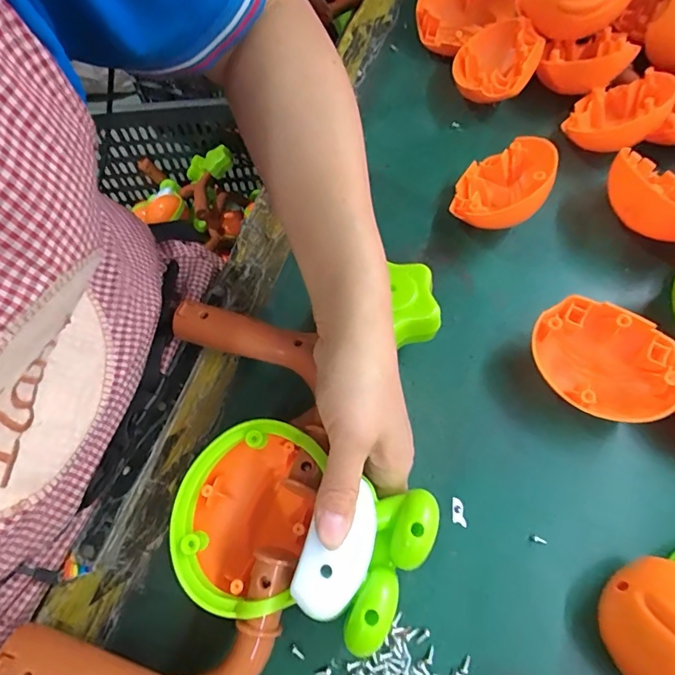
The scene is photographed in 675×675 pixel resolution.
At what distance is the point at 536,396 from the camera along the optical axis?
321 mm

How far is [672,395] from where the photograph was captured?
0.281 metres

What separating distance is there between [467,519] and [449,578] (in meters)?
0.036

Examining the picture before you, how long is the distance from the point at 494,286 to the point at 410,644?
0.839 feet

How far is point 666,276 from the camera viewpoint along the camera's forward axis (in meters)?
0.368

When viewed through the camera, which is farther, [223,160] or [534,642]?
[223,160]

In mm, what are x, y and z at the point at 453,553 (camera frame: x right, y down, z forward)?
(71, 134, 278)

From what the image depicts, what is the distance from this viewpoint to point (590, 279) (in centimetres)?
37.8

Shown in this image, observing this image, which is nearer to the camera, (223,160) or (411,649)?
(411,649)

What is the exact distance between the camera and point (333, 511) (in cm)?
21.5

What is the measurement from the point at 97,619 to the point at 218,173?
0.849 m

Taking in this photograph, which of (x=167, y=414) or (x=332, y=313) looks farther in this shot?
(x=167, y=414)

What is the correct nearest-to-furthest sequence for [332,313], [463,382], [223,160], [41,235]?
1. [41,235]
2. [332,313]
3. [463,382]
4. [223,160]

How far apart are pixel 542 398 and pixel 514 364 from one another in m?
0.031

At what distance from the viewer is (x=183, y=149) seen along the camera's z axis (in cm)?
96.5

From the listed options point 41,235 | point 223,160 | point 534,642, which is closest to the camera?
point 41,235

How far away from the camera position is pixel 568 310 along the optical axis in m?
0.313

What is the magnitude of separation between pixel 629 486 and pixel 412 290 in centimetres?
19.0

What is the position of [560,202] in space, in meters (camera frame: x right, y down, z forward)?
(0.198, -0.121, 0.400)

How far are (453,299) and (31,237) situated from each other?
27.3cm

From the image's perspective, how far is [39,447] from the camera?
218 mm

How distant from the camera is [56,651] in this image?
234 millimetres
